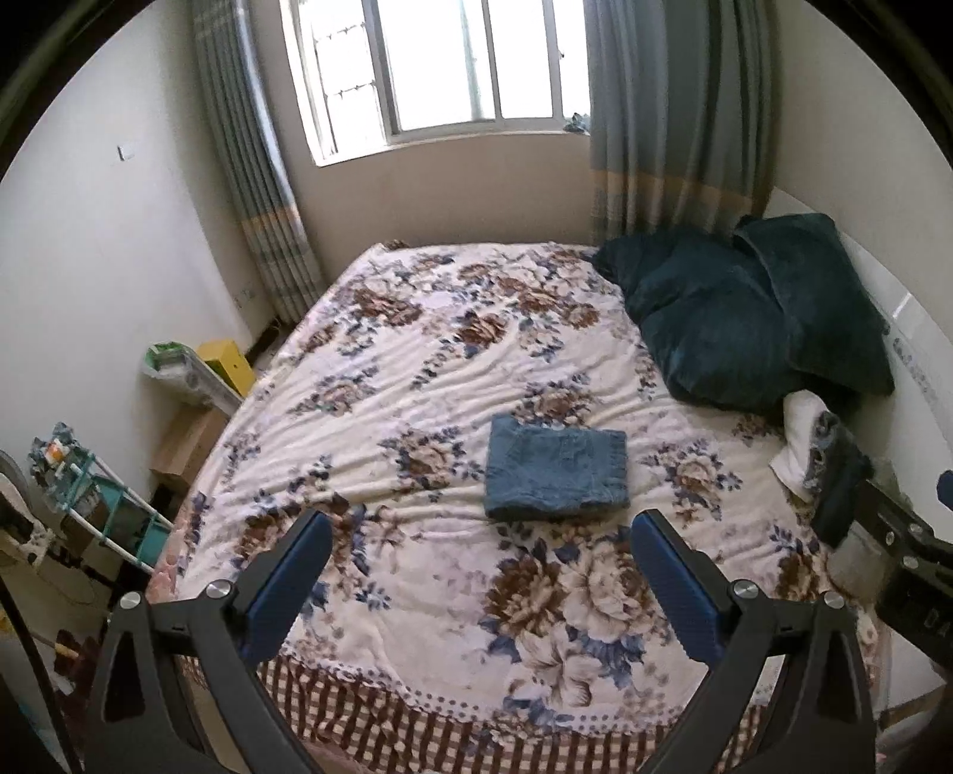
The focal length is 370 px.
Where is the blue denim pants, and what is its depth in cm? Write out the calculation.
Location: (557, 468)
Edge pixels: (485, 467), (627, 466)
Span in the image = √((627 - 485)² + (467 - 466)²) = 142 px
Real span ≈ 28.3 cm
Depth = focal length × real span / span in the image = 370 × 28.3 / 142 = 73.7 cm
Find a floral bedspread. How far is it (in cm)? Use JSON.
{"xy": [416, 370], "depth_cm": 97.5}
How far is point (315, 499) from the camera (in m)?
0.72
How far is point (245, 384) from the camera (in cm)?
159.8
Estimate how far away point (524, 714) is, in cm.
41.6
